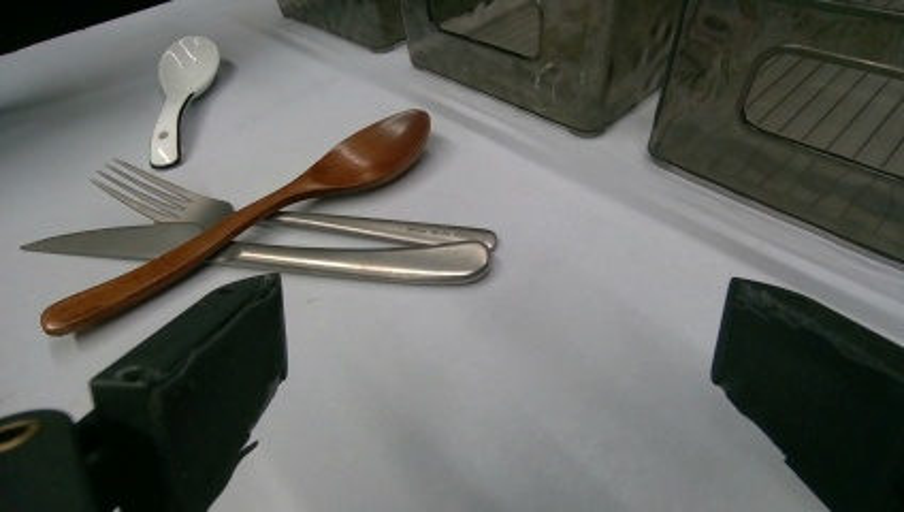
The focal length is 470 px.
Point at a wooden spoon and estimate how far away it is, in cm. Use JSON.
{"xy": [267, 201], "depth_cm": 20.7}
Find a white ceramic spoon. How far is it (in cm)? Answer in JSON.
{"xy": [180, 73], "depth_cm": 31.8}
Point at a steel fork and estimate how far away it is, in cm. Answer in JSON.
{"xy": [160, 193], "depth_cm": 23.8}
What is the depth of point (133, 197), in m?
0.238
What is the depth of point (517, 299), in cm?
17.2
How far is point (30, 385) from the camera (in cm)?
17.1
